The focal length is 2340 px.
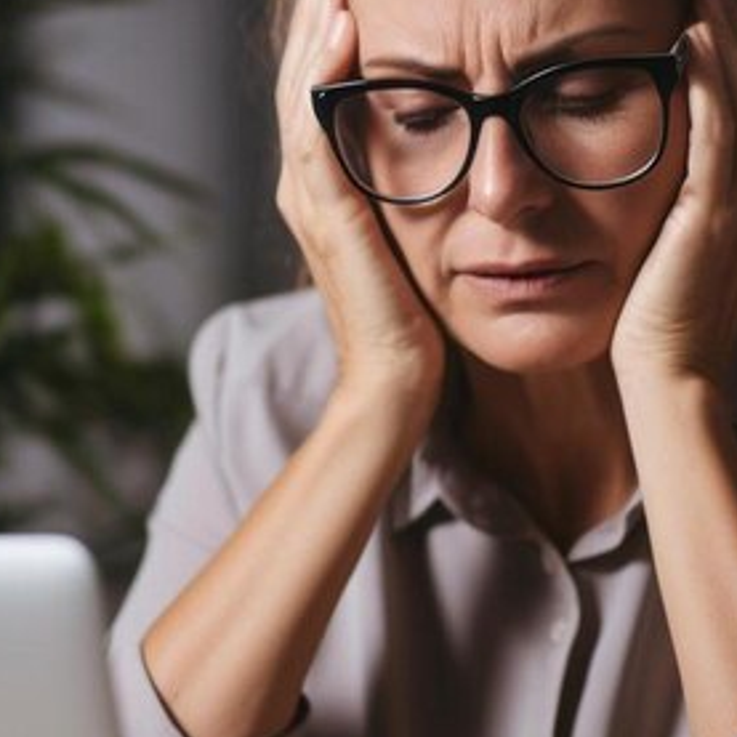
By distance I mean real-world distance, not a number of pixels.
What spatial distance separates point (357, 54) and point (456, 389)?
0.81 feet

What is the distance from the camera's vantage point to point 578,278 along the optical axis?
4.46 ft

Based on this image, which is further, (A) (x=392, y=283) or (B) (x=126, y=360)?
(B) (x=126, y=360)

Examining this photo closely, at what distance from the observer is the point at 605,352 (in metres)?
1.44

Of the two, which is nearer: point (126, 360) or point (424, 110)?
point (424, 110)

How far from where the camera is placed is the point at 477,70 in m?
1.34

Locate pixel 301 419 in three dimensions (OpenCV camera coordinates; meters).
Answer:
(-0.04, 0.03, 1.54)

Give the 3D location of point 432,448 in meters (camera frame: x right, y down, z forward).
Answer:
(0.04, 0.05, 1.47)

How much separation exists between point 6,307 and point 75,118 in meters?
3.48

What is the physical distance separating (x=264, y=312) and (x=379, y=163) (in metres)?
0.25

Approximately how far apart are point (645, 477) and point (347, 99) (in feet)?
0.97

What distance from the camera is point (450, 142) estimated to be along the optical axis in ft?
4.50

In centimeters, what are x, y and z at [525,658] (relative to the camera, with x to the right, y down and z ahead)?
(10, 18, 142)

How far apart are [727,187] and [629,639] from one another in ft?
0.91

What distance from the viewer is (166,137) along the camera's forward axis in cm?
645

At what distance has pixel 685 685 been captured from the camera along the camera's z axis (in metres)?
1.21

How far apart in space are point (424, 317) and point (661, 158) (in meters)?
0.18

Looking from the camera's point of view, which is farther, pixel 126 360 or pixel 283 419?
pixel 126 360

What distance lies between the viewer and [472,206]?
1.35 meters

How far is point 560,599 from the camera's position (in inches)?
56.3

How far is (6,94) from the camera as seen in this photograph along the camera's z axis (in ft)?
8.96
